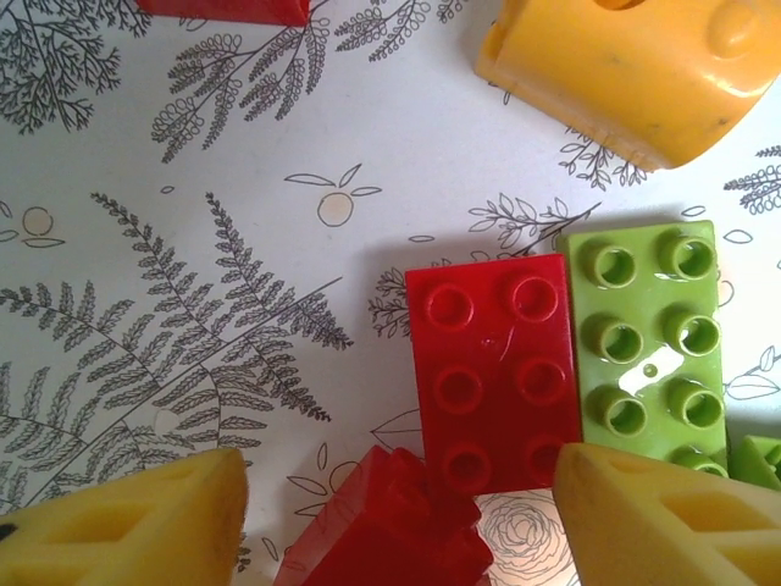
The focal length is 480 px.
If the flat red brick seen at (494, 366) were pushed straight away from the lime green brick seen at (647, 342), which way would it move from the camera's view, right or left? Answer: left
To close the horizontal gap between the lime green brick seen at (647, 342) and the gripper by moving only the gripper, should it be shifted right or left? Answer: right
